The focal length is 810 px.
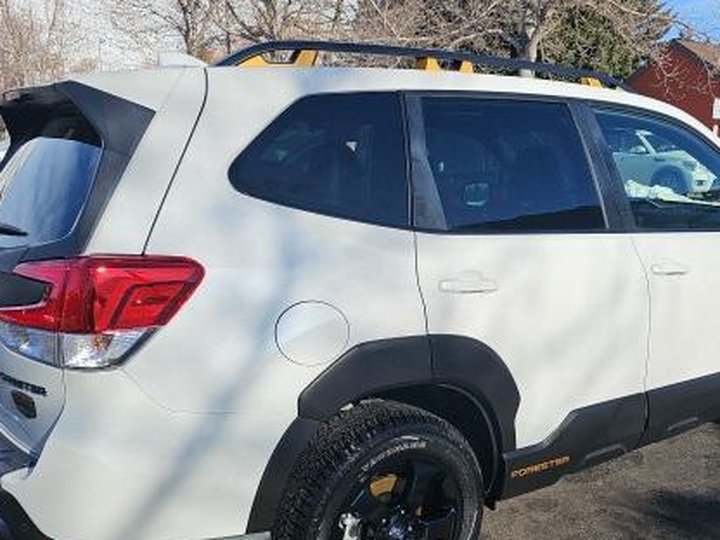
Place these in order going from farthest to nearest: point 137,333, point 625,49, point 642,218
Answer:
1. point 625,49
2. point 642,218
3. point 137,333

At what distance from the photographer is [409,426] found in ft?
8.47

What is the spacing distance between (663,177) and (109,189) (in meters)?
2.49

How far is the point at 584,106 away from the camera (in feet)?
10.8

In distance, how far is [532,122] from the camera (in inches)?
124

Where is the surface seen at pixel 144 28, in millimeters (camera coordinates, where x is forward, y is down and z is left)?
(19053, -5432, 4835)

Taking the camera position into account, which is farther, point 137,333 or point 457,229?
point 457,229

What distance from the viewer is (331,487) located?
241 cm

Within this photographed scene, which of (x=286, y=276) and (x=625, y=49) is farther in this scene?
(x=625, y=49)

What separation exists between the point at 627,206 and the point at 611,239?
213 mm

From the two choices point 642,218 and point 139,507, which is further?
point 642,218

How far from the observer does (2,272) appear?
2.39 m

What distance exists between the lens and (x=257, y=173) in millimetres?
2444

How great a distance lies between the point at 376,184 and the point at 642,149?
60.6 inches

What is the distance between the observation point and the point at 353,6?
50.2ft

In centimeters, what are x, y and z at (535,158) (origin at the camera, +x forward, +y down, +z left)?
(313, -43, -68)

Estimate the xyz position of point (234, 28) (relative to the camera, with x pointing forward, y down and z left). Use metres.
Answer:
(15.77, -4.53, 2.34)

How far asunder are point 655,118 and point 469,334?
1.59 meters

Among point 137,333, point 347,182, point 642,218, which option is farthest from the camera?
point 642,218

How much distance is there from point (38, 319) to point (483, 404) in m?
1.44

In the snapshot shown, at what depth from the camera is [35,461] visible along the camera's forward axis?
226 centimetres

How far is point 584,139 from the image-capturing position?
3232mm

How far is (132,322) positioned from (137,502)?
48cm
